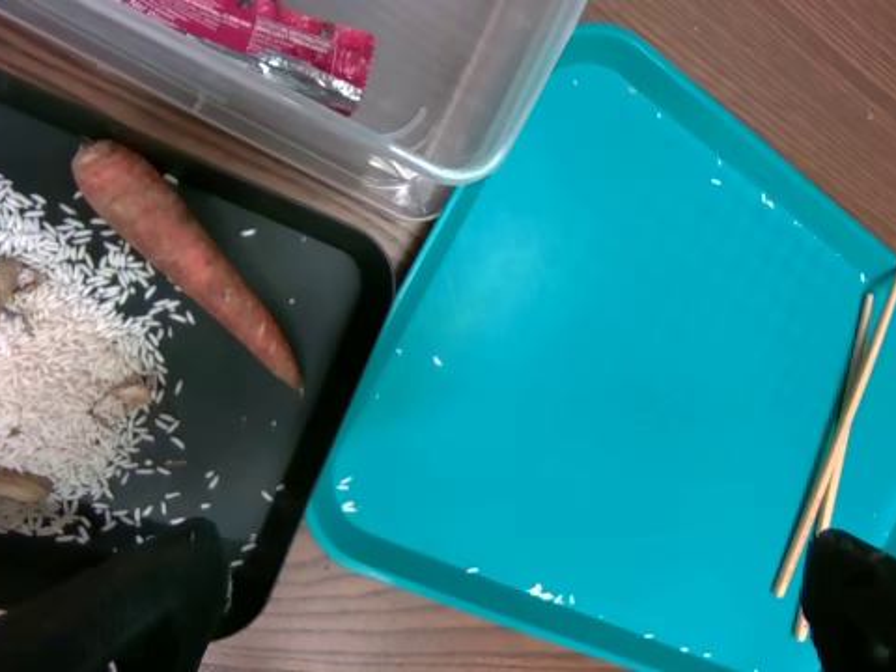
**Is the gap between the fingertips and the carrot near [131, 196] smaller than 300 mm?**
yes

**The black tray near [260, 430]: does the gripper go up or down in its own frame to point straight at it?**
down

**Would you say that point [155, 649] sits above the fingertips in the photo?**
no

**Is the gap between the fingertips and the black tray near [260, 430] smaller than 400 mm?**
yes

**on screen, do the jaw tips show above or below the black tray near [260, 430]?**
below

